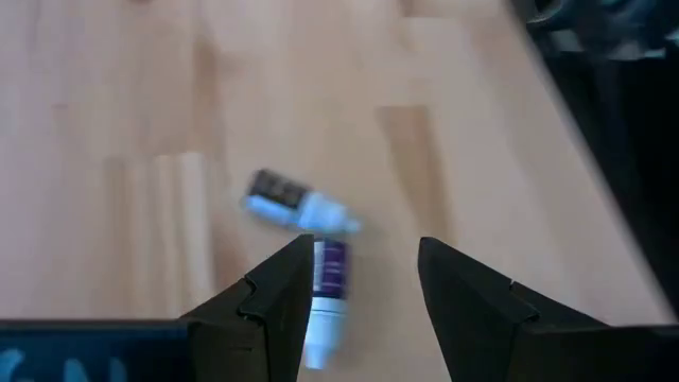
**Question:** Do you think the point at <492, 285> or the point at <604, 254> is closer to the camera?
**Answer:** The point at <492, 285>.

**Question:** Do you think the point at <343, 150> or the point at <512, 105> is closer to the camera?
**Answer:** The point at <343, 150>.

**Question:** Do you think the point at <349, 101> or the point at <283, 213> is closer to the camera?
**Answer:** The point at <283, 213>.

